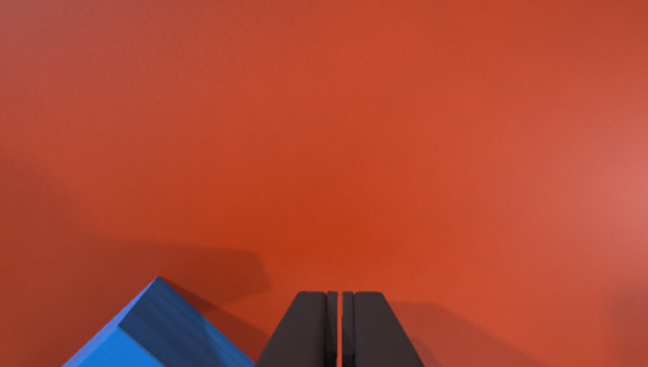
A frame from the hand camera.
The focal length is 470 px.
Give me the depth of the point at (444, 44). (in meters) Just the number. 0.109
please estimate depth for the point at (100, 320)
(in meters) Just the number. 0.112
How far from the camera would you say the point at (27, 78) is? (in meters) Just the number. 0.103
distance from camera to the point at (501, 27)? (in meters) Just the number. 0.109
